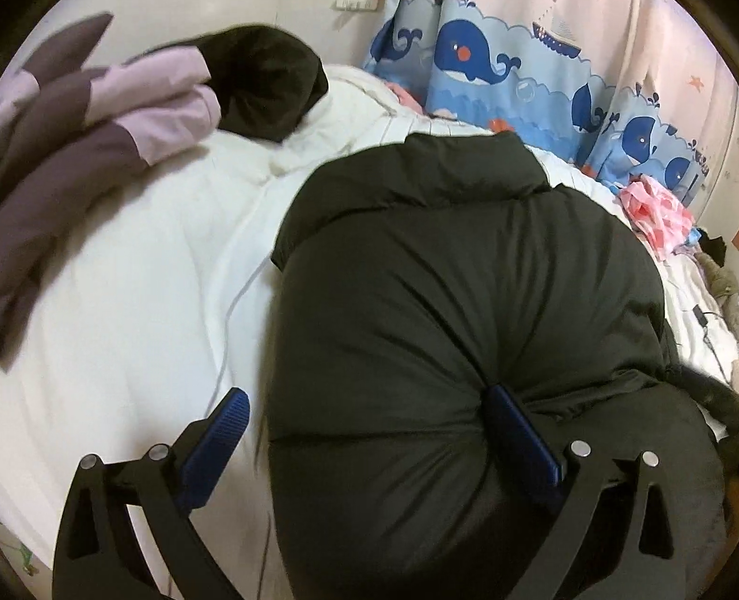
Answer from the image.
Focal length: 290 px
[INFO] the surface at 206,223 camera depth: 23.6 cm
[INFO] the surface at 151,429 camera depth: 12.2 cm
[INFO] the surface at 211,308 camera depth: 20.0 cm
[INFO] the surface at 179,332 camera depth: 17.1 cm
